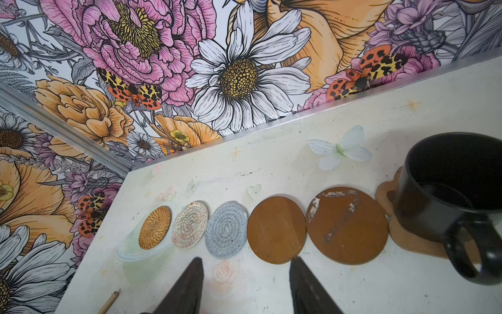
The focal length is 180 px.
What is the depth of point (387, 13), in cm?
30.6
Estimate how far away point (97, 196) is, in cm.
67.6
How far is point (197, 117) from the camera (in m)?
0.526
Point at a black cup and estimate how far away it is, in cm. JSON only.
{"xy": [448, 190], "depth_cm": 22.4}
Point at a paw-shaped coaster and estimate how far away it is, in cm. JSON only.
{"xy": [415, 242], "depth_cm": 22.4}
